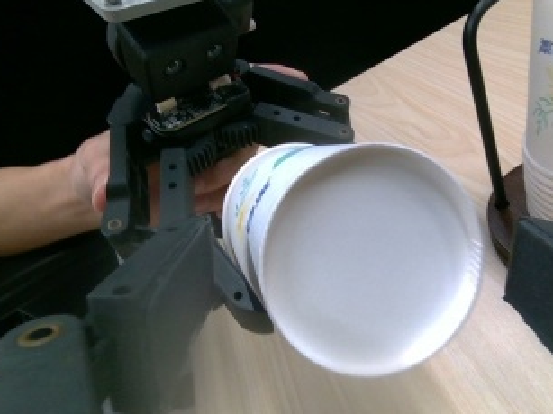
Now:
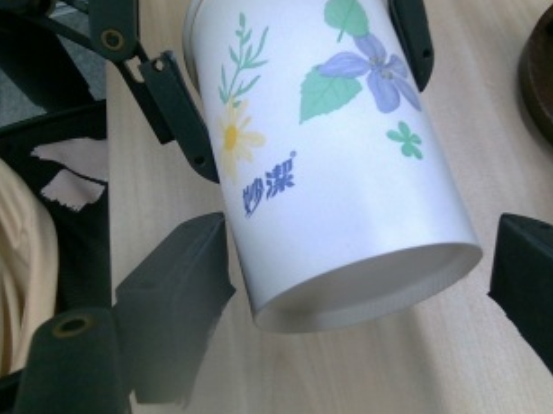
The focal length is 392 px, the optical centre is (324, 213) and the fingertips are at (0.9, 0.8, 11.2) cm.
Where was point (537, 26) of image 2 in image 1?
[490, 201]
